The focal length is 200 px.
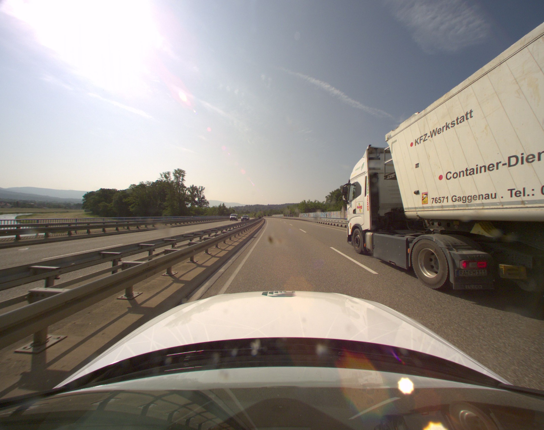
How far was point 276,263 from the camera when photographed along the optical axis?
6418mm

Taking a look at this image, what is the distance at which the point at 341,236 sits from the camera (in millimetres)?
13944

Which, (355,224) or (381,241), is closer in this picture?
(381,241)

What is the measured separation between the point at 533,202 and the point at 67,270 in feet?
22.9

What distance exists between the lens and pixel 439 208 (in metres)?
3.95

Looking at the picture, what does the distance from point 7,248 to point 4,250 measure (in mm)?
783

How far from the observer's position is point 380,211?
6.20 meters

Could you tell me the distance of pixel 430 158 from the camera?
4.17 m

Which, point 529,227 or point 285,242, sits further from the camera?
point 285,242

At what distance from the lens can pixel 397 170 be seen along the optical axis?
6368mm

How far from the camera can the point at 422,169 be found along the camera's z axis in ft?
14.4

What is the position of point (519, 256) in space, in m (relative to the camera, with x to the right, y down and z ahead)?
(3.53, 0.61, 2.96)

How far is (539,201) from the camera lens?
2.45 m

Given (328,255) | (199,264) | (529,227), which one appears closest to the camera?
(529,227)

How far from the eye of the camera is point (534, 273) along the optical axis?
2739mm

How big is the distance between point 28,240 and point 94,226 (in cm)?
407

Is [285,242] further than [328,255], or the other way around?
[285,242]

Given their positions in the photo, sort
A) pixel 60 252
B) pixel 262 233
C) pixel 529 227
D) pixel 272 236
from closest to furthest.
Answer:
pixel 529 227 → pixel 60 252 → pixel 272 236 → pixel 262 233

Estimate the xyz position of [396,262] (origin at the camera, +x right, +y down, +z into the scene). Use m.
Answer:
(3.23, 1.27, 5.43)

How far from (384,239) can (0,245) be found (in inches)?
654

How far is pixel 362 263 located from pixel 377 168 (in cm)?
299

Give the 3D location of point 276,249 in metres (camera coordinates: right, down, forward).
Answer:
(0.04, 1.55, 9.04)

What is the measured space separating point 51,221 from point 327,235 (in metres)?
18.4
